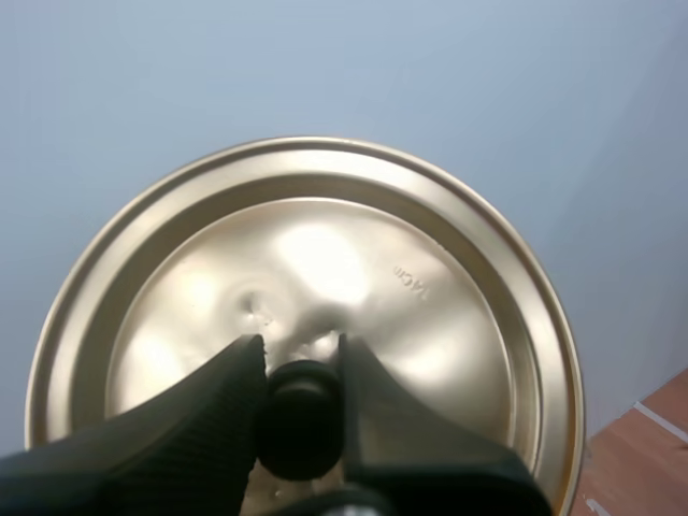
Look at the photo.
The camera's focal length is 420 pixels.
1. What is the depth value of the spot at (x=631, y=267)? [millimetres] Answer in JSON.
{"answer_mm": 509}
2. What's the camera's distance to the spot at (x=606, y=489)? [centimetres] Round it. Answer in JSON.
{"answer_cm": 55}
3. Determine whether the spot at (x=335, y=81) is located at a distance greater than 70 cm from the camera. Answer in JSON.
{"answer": false}
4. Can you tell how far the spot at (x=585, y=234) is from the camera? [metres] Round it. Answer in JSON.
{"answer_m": 0.46}
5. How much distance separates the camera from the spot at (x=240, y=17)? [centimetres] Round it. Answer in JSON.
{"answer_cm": 27}
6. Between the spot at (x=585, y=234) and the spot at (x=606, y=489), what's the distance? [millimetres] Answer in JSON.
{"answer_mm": 357}
